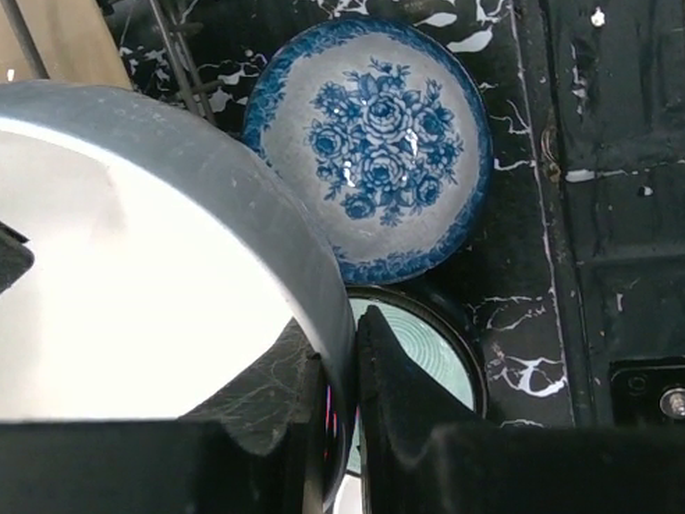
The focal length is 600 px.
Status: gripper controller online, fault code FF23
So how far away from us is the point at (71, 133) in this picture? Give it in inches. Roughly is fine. 4 in
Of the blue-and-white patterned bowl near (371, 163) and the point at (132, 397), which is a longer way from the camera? The blue-and-white patterned bowl near (371, 163)
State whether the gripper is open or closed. Closed, on the rim of an object.
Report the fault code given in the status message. FF23
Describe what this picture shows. A dark gripper is at the rim of a large, round white-and-grey object, beside a blue-and-white floral bowl and a pale green round dish on a black marbled surface.
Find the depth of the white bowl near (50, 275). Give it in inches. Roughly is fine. 6 in
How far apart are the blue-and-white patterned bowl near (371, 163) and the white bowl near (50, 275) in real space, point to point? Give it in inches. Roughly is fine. 8 in
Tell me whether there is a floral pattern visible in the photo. Yes, there is.
